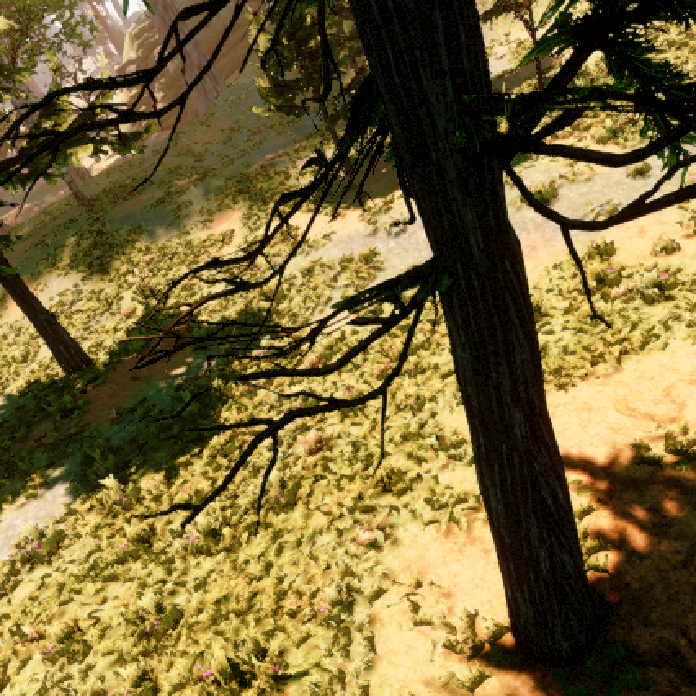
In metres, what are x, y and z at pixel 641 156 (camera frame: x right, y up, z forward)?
(0.85, 0.55, 1.53)

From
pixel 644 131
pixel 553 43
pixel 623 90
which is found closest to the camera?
pixel 623 90

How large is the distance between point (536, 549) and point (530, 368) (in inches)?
59.3

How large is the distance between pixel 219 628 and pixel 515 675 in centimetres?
332

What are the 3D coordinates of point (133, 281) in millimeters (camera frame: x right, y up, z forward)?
(-6406, 1900, 16298)

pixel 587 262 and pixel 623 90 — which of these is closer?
pixel 623 90

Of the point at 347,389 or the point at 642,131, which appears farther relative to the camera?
the point at 347,389

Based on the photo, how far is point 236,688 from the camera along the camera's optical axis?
502 centimetres

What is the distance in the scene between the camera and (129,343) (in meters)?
14.1

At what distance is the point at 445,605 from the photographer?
5.31 m

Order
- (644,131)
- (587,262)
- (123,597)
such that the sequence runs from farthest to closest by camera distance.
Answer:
(587,262) > (123,597) > (644,131)

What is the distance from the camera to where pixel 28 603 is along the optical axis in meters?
7.15

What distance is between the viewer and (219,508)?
7914 millimetres

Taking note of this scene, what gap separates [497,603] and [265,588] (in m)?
2.76

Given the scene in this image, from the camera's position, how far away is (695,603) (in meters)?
4.48

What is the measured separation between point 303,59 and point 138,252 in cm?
842

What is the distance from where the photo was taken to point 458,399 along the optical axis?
845cm

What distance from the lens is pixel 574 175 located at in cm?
1183

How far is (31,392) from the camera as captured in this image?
13.7m

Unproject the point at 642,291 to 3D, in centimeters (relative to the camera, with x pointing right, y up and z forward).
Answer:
(499, 92, 870)

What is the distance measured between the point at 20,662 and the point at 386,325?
6795mm

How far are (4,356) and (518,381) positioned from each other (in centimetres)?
1830
